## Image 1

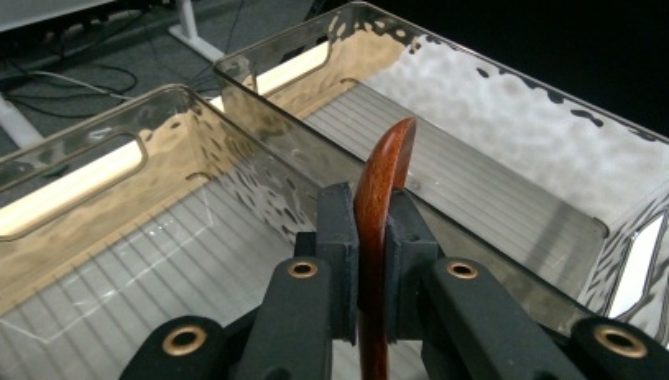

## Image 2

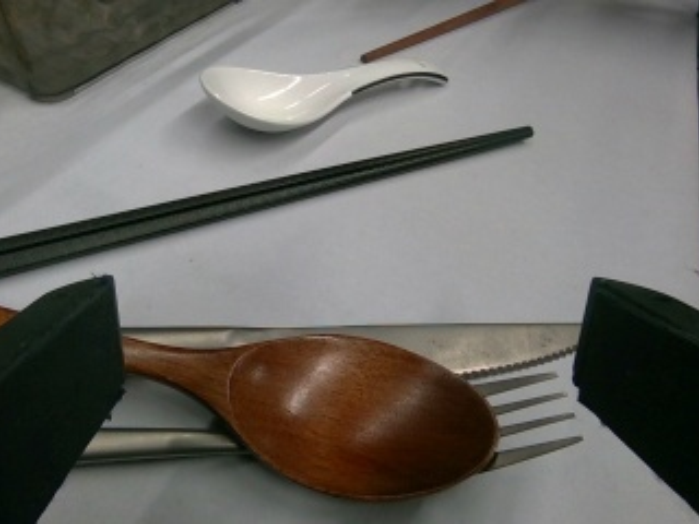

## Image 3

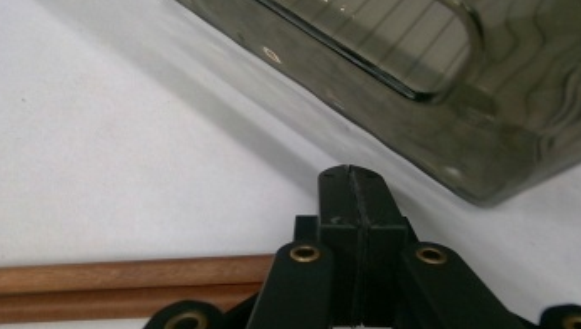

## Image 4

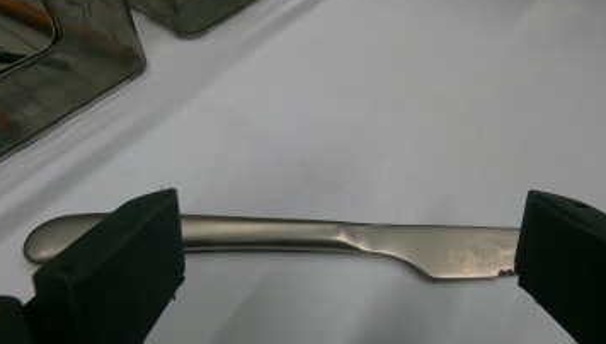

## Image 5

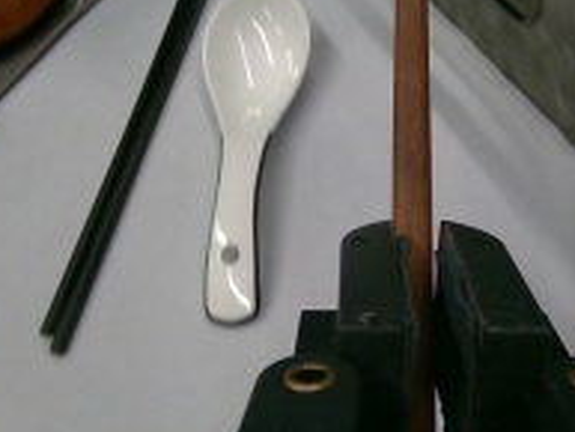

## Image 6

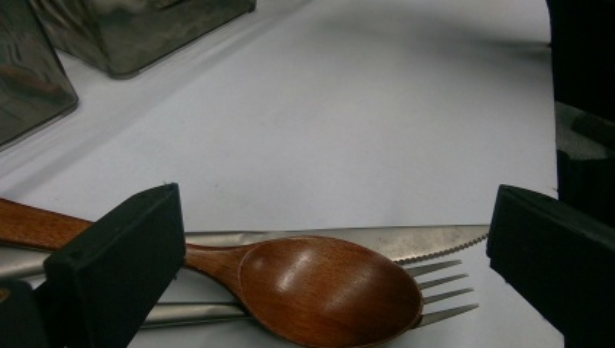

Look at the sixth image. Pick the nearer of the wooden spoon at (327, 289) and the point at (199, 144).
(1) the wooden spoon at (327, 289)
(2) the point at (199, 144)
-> 1
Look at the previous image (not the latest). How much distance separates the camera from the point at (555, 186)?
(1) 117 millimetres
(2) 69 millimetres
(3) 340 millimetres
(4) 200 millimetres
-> 4
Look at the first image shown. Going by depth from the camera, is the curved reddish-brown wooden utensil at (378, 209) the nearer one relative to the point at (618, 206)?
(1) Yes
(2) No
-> 1
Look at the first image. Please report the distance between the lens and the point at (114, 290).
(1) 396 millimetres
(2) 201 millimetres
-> 2
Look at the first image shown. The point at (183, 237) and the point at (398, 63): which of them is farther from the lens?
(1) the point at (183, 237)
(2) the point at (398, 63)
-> 2
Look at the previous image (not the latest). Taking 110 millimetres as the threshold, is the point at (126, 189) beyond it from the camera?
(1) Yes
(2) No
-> 1
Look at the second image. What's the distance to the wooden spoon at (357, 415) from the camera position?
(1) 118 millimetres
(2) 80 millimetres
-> 1
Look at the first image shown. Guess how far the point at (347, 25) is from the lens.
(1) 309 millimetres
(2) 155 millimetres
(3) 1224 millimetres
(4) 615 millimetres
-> 1
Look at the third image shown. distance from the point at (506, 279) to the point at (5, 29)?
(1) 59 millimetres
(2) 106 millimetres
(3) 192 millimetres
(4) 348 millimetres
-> 3
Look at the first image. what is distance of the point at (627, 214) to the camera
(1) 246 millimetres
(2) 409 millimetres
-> 1
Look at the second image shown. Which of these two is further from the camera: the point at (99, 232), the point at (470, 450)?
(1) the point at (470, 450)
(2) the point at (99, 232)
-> 2
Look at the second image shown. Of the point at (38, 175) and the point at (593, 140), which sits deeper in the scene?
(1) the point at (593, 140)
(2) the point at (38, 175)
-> 1
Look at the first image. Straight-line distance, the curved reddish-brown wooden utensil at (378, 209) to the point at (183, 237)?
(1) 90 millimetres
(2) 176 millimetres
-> 2
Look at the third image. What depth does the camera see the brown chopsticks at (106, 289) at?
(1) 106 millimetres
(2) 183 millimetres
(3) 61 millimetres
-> 1
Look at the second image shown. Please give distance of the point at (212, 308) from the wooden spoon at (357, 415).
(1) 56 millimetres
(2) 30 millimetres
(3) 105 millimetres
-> 1
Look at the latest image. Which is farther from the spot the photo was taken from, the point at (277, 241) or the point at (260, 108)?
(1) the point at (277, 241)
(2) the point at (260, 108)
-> 2
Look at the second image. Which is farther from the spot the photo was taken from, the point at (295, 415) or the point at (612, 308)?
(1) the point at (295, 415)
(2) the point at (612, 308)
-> 1
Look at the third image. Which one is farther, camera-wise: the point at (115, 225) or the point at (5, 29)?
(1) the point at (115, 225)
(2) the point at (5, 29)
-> 2
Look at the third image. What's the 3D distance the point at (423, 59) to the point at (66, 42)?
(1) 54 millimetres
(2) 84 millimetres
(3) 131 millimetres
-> 3
